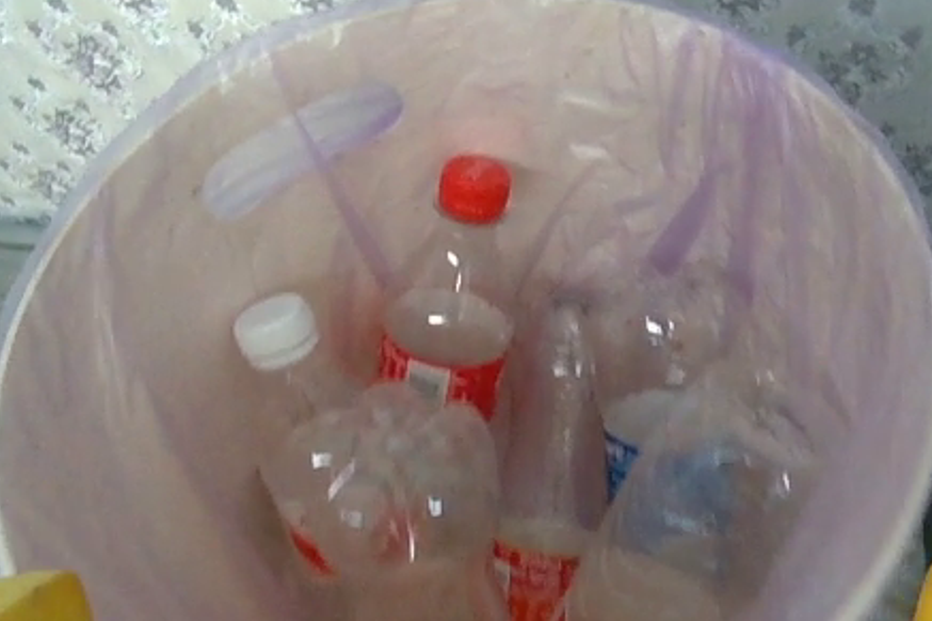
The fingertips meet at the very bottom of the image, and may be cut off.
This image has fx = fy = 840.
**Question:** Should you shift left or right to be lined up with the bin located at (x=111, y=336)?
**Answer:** Left.

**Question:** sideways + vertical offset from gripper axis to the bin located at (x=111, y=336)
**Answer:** 13.1 cm left, 6.1 cm down.

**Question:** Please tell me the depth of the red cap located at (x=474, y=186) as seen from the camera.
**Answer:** 34.5 cm.

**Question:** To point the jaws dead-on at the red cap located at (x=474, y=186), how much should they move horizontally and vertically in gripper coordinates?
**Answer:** 1.0 cm left, 3.5 cm down.

